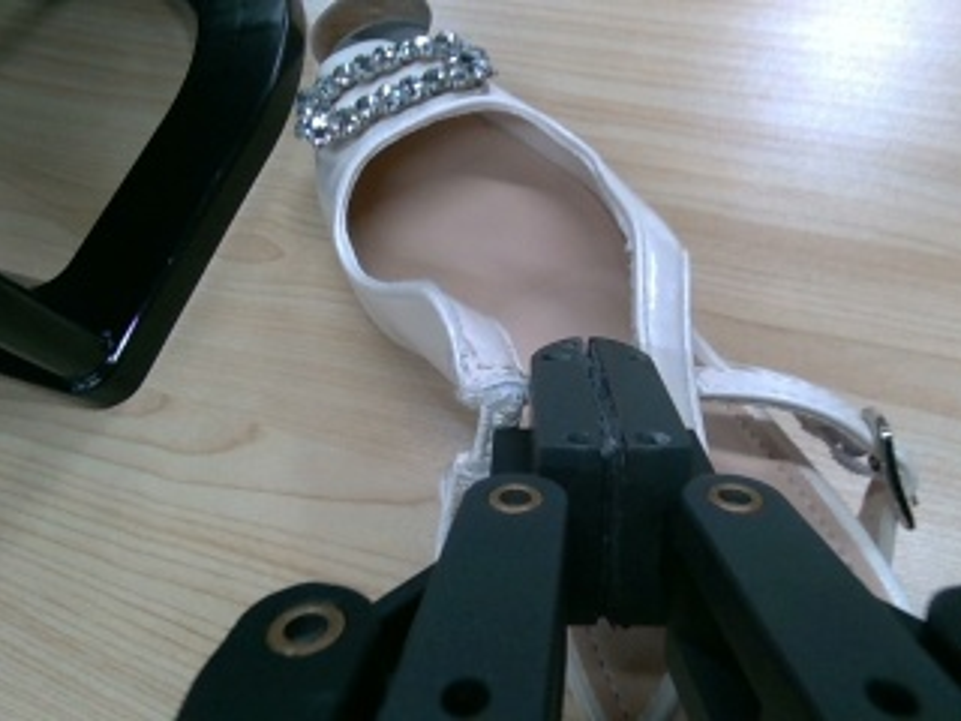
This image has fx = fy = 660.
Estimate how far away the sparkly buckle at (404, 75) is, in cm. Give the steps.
Actual size ≈ 5.4 cm
Edge pixels: (299, 119), (474, 47)
Size in pixels = √((474 − 299)² + (119 − 47)²) = 189 px
Distance from the camera = focal length × actual size ÷ size in pixels = 660 × 5.4 ÷ 189 = 18.9 cm
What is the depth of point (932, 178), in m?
0.20
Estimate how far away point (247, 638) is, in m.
0.06
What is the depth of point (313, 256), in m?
0.22
